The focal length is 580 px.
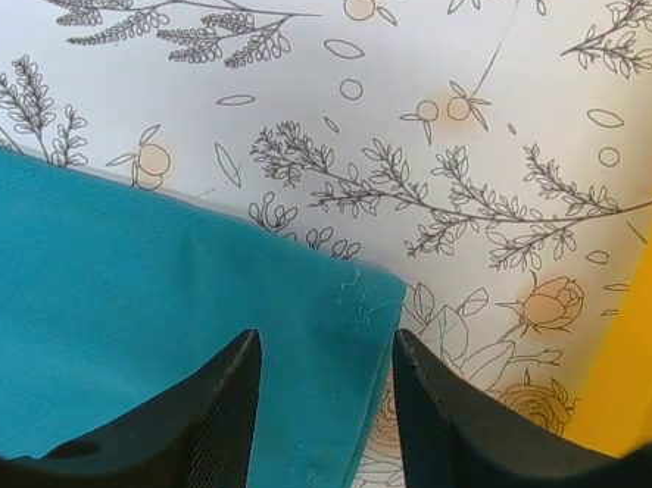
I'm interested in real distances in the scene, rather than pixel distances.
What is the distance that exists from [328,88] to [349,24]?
19 mm

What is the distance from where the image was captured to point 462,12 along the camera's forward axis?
0.165 m

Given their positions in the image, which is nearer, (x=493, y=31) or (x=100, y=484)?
(x=100, y=484)

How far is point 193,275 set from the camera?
0.176 metres

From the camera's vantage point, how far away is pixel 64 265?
17.4 cm

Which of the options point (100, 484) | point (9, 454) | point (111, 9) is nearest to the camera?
point (100, 484)

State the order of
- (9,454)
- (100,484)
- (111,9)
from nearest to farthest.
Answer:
(100,484)
(111,9)
(9,454)

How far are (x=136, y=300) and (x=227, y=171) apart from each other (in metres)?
0.049

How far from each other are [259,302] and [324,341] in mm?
24

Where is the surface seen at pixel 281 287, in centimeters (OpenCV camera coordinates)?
(-1.3, 1.3, 17.5)

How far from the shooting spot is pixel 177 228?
0.173m

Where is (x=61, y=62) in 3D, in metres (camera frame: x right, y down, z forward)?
(-0.075, -0.051, 0.165)

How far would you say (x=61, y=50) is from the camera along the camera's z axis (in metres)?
0.165

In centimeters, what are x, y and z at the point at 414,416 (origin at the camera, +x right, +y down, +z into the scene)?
(1.7, 3.3, 10.8)

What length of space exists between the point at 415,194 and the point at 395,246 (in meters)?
0.017

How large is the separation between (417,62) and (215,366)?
0.103 metres

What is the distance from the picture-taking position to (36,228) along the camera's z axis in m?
0.172

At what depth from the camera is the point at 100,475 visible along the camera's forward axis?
52 millimetres

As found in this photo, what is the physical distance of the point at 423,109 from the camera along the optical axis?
169 mm

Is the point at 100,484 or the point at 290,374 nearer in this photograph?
the point at 100,484

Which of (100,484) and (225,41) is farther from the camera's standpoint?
(225,41)

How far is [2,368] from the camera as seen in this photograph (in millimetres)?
179

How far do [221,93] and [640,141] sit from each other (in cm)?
12.4
